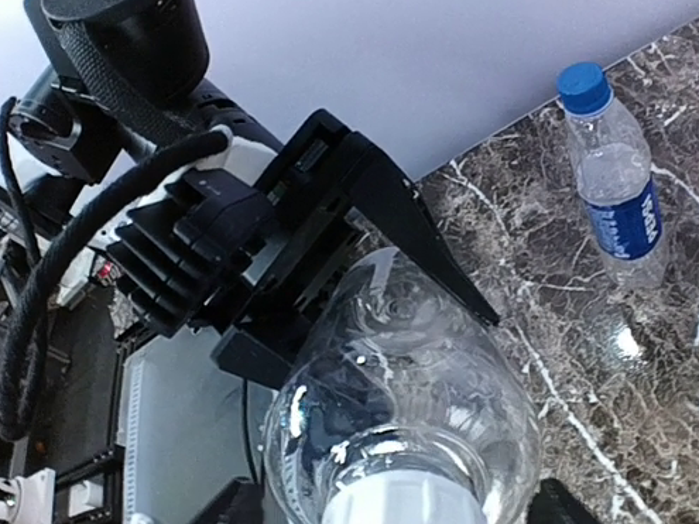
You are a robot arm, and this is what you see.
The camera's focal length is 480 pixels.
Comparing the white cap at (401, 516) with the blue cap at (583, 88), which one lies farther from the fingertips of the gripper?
The blue cap.
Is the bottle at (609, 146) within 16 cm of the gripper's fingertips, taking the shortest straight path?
No.
